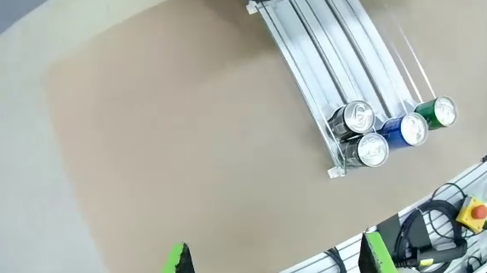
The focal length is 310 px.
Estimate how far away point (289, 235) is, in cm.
56.8
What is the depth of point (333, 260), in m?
0.701
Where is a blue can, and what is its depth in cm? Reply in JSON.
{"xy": [407, 131], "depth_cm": 44.0}
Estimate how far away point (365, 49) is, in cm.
57.4
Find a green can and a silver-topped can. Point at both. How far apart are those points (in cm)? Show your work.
Green can: pixel (438, 110), depth ≈ 44.1 cm
Silver-topped can: pixel (353, 119), depth ≈ 45.1 cm
Gap across the image ≈ 15.4 cm
Depth gap = 45.1 - 44.1 = 1.0 cm
Straight-line distance = √(gap across the image² + depth gap²) = √(15.4² + 1.0²) = 15.4 cm
